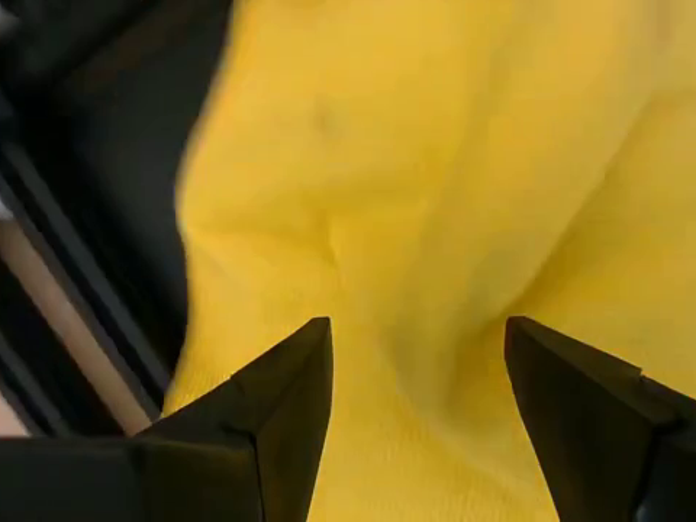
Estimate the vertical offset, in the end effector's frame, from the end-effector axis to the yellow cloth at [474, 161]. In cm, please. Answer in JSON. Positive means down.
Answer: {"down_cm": -4}
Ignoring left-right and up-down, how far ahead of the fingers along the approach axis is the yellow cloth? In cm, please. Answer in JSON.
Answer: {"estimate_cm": 3}
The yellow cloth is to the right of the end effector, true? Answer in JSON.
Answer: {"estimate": true}
